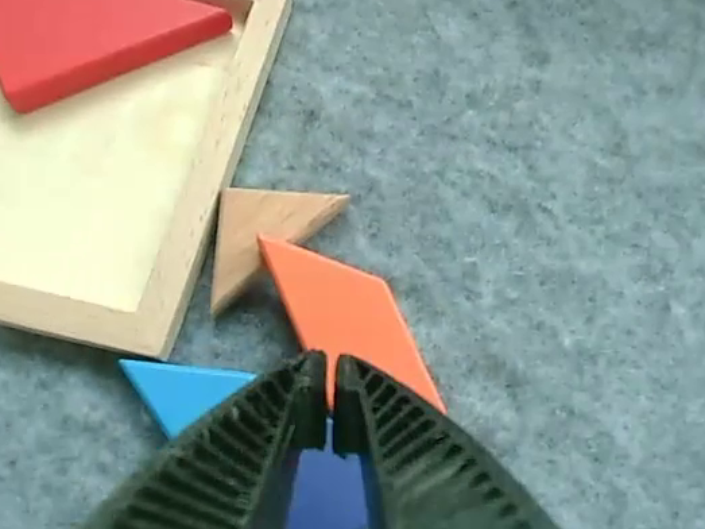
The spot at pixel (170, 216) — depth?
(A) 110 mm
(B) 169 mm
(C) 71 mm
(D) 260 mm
(B)
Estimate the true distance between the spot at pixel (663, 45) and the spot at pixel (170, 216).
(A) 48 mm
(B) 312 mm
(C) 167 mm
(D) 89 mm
(C)
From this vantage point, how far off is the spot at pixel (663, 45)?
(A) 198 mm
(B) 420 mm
(A)
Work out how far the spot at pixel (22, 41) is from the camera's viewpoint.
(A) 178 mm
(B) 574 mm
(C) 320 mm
(A)
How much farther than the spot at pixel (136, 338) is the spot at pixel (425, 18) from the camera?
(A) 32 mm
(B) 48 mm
(B)
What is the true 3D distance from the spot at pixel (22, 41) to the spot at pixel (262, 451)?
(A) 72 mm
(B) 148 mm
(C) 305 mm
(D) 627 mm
(B)
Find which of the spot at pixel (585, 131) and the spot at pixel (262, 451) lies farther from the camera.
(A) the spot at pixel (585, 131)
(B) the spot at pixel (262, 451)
(A)
